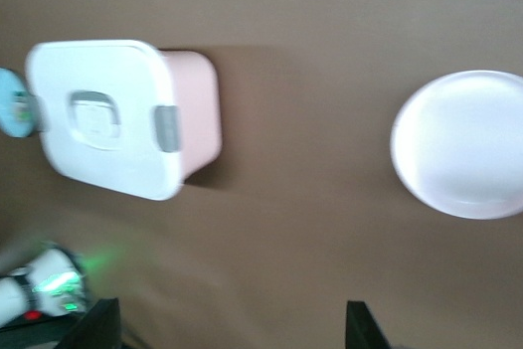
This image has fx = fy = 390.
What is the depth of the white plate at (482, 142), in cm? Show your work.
Physical size ≈ 18.0 cm
Edge pixels: (482, 71), (482, 218)
Apparent size = 218 - 71 = 147 px
Distance from the camera = focal length × physical size / apparent size = 390 × 18.0 / 147 = 47.8 cm
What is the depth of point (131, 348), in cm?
110.1
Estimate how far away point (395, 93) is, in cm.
50.6
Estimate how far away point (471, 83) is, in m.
0.45
